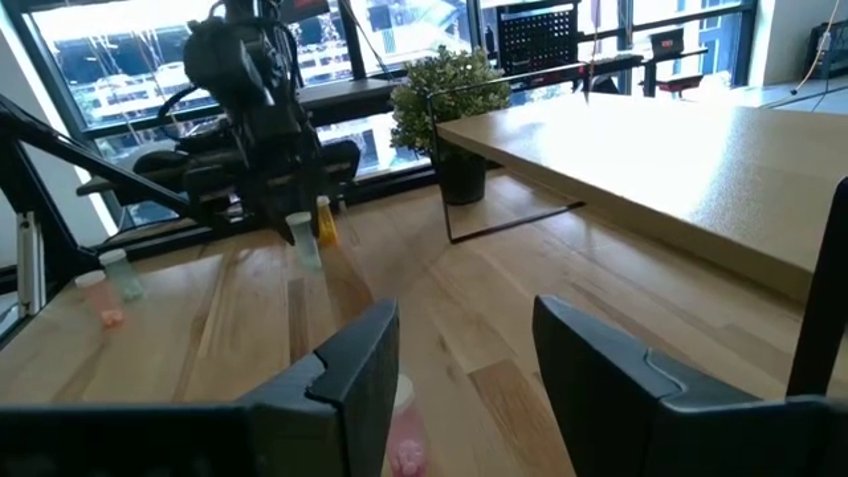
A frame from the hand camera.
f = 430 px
Question: How far are the fingers' ends from the pink bottle located at (404, 448)? Tell me briefly.
Answer: 20.7 centimeters, roughly.

